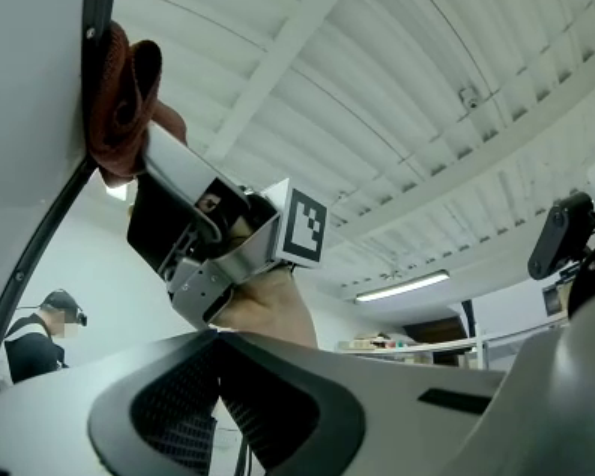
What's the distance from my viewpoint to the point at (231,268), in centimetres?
Around 16.6 centimetres.
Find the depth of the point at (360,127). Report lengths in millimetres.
Looks like 1395 millimetres.
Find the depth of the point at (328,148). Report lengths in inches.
60.9 inches or so.
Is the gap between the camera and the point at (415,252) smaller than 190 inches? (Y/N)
Y.
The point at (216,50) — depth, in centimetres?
I'd estimate 91.0 centimetres.
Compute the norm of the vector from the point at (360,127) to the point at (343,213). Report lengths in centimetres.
~92.2 centimetres
